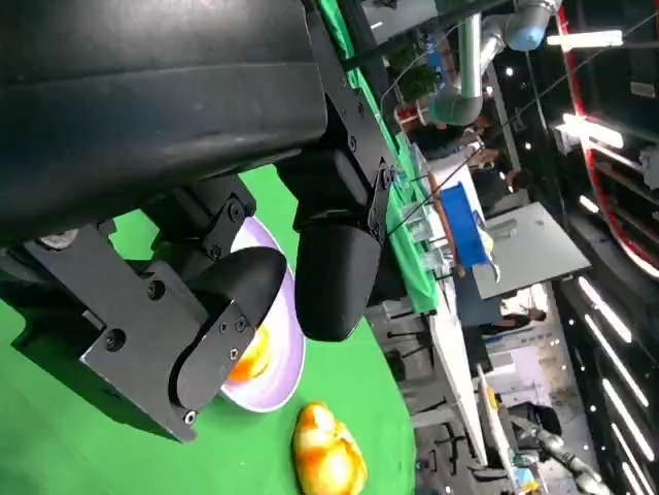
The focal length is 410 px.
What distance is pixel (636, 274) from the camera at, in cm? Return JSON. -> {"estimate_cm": 487.0}
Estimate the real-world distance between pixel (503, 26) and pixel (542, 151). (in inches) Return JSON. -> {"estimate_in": 199.3}
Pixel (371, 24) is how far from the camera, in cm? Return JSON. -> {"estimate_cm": 168.2}
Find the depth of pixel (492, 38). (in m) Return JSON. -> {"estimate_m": 1.641}
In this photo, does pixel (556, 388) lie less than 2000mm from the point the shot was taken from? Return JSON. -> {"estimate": false}
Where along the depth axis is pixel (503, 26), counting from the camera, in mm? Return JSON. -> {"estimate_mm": 1624}
